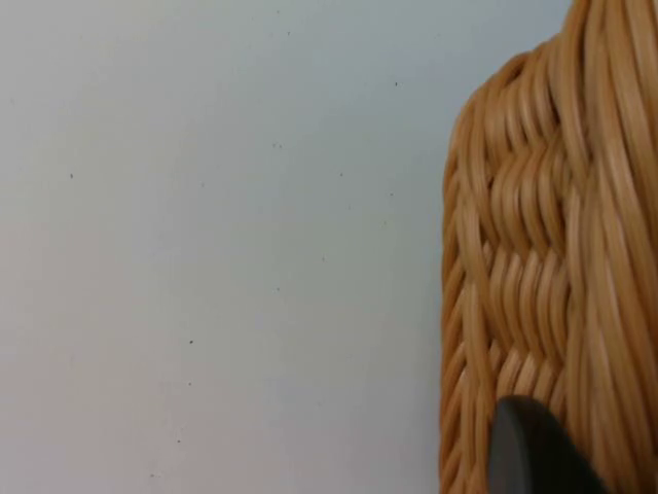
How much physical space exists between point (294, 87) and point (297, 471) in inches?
6.26

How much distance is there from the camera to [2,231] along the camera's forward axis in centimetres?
20.2

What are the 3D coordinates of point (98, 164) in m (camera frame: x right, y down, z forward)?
(-0.083, -0.033, 0.223)

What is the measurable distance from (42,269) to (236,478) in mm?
98

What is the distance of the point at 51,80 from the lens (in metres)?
0.221

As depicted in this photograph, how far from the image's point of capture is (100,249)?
0.218m

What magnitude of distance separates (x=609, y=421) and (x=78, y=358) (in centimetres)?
16.1

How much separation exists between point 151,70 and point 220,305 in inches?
3.66

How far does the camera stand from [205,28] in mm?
258

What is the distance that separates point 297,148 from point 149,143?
0.063 metres

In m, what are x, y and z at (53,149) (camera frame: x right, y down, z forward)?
(-0.095, -0.037, 0.216)

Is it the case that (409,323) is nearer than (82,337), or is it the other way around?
(82,337)

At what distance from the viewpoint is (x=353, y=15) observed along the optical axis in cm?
30.2

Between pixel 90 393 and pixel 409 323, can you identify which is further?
pixel 409 323

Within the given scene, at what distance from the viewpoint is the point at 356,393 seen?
259 mm

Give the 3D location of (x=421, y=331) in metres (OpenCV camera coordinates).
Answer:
(0.040, 0.033, 0.284)

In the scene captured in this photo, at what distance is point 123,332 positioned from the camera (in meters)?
0.216

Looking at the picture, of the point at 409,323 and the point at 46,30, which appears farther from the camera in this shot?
the point at 409,323

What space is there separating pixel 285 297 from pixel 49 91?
0.368 feet

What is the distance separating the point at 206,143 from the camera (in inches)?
9.75

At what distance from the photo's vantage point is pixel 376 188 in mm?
288
